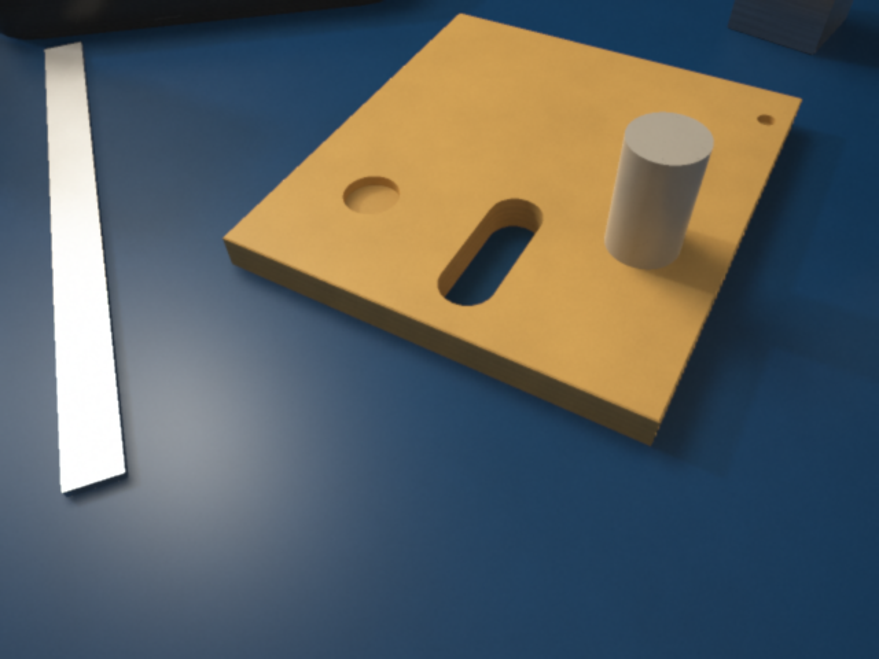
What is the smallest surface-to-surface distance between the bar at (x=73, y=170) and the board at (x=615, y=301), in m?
0.044
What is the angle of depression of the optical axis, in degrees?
51
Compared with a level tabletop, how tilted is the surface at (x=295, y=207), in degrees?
0
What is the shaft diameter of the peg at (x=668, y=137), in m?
0.026
